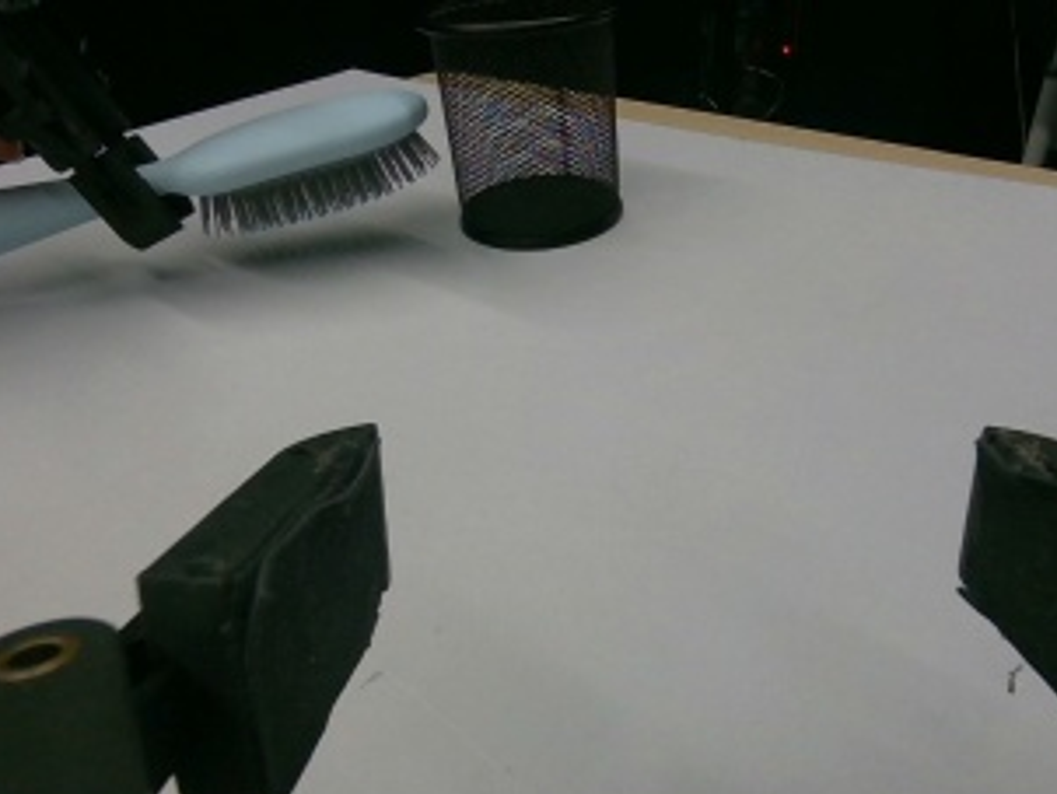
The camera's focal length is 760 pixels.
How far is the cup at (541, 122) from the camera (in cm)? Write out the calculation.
Physical span ≈ 7.4 cm
Opposite edges: (449, 129), (613, 118)
Span in pixels = √((613 − 449)² + (129 − 118)²) = 164 px
Depth = focal length × physical span ÷ span in pixels = 760 × 7.4 ÷ 164 = 34.3 cm
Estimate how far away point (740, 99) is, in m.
1.911
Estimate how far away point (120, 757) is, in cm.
4.8
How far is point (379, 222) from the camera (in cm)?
39.9
